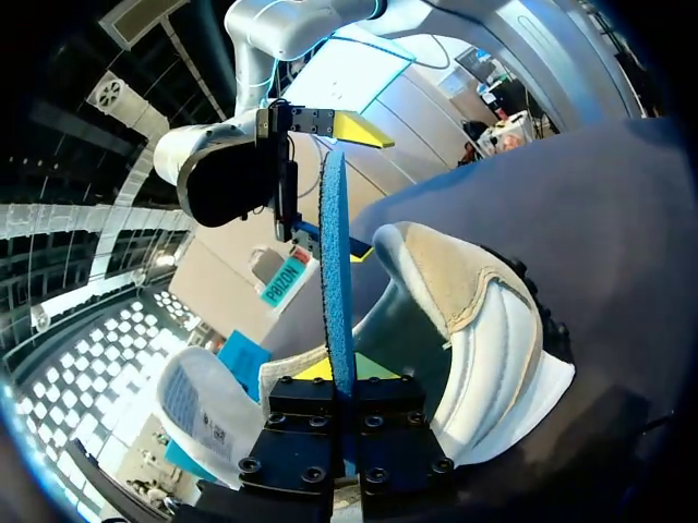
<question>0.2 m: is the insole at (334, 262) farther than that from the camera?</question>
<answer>Nope.</answer>
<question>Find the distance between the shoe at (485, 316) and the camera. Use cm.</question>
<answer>6.6</answer>
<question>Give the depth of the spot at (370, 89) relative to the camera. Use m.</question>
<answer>1.398</answer>
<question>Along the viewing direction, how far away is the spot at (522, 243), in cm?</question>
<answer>16.1</answer>
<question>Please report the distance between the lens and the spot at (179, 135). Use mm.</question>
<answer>212</answer>
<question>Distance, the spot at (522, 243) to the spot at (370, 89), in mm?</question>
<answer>1836</answer>
